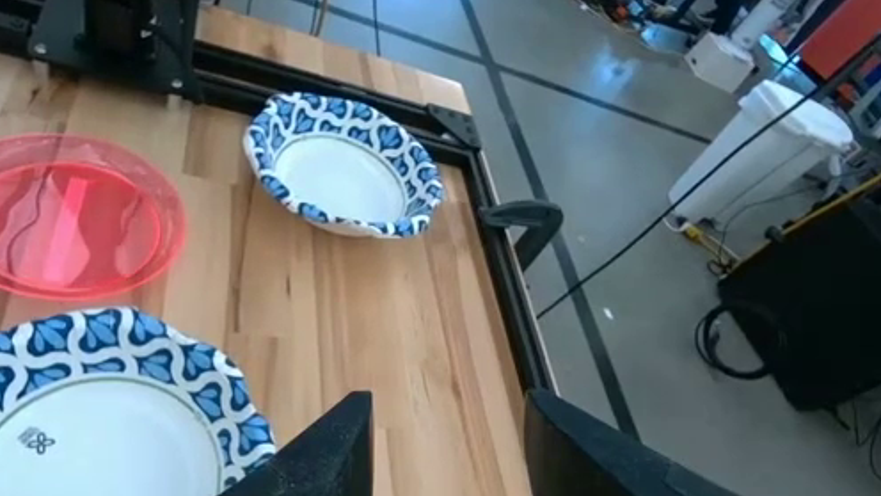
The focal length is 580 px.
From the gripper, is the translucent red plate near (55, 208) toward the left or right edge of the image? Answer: Left.
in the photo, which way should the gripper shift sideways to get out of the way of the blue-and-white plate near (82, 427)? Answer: Right.
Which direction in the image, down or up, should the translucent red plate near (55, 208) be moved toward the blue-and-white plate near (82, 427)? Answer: Down.
